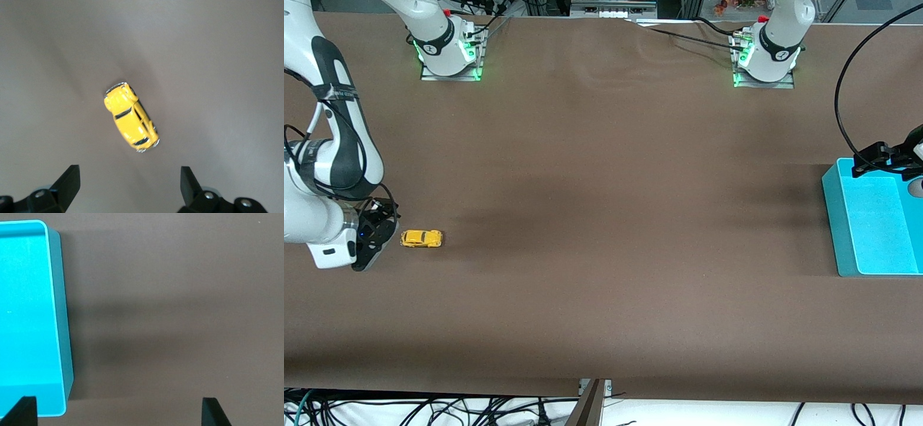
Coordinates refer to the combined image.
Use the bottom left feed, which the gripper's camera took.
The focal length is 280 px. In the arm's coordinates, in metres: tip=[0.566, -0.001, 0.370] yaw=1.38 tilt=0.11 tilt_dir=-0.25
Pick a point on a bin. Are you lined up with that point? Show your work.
Bin: pixel (60, 307)
Where the gripper would land: (134, 290)
Error right in the image ≈ -0.125 m
Error up in the image ≈ -0.018 m
Image right, in the arm's axes = (cos(yaw), sin(yaw)) = (cos(1.38), sin(1.38)) = (0.190, 0.982)
Image up, in the arm's axes = (-sin(yaw), cos(yaw)) = (-0.982, 0.190)
Move = error right × image right + error up × image up = -0.125 × (0.190, 0.982) + (-0.018) × (-0.982, 0.190) = (-0.006, -0.126) m
Goal = tip + move = (0.566, -0.001) + (-0.006, -0.126) = (0.560, -0.127) m
Length of the move = √((-0.006)² + (-0.126)²) = 0.126 m
Lined up (within 0.02 m)? 0.126 ≥ 0.02, so no
